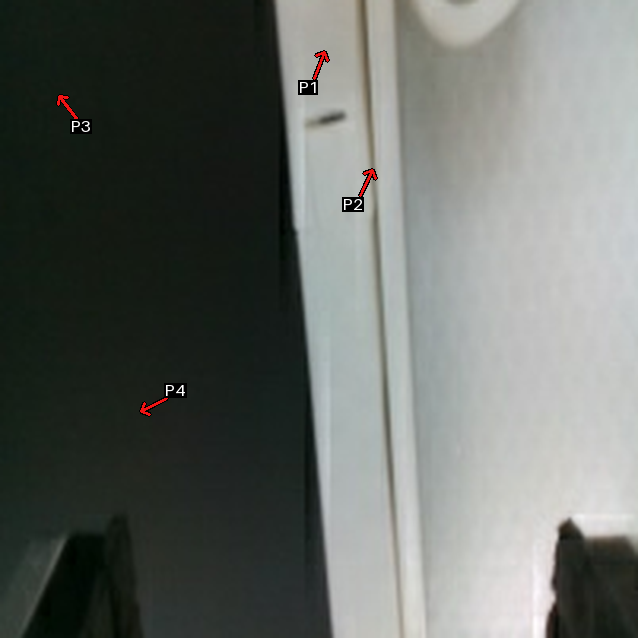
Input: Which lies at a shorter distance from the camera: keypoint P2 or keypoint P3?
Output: keypoint P2
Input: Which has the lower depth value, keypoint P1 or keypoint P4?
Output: keypoint P1
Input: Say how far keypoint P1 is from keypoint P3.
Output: 10.4 centimetres
